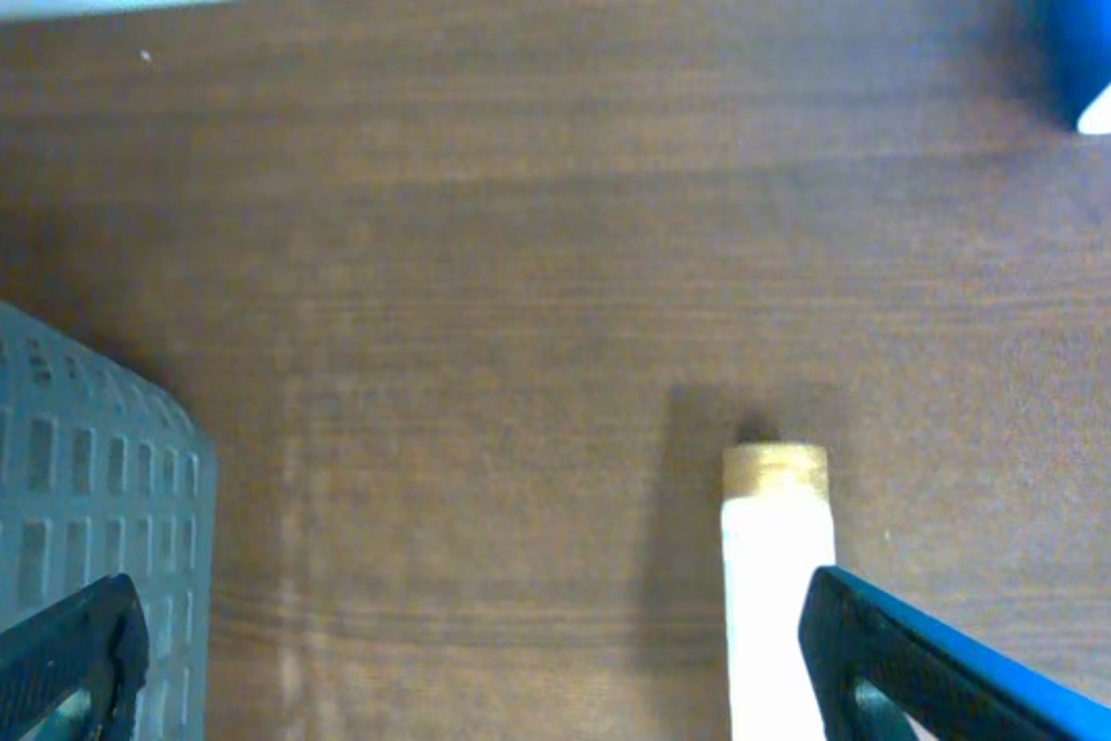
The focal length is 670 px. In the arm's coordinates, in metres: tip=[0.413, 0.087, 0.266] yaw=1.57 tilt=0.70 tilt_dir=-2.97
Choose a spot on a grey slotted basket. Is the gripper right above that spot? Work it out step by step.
Grey slotted basket: pixel (15, 464)
Going straight down, the gripper lands at: (547, 551)
Error right in the picture ≈ -0.167 m
Error up in the picture ≈ 0.031 m
Picture right, in the arm's axes = (cos(yaw), sin(yaw)) = (cos(1.57), sin(1.57)) = (0.001, 1.000)
Picture up, in the arm's axes = (-sin(yaw), cos(yaw)) = (-1.000, 0.001)
Move = error right × picture right + error up × picture up = -0.167 × (0.001, 1.000) + 0.031 × (-1.000, 0.001) = (-0.031, -0.167) m
Target = tip + move = (0.413, 0.087) + (-0.031, -0.167) = (0.382, -0.080) m
Distance to move = √((-0.031)² + (-0.167)²) = 0.170 m
Lined up (within 0.02 m)? 0.170 ≥ 0.02, so no
